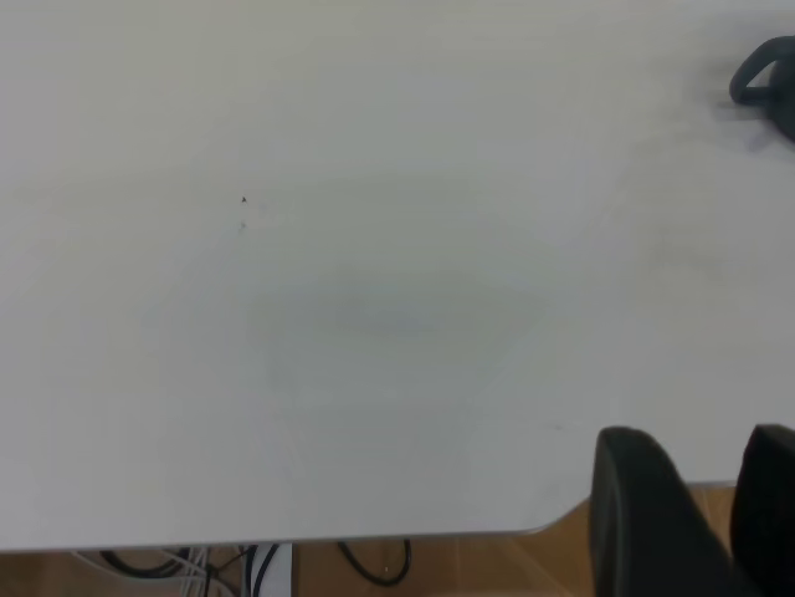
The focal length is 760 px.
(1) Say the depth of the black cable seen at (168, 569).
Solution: 123.1 cm.
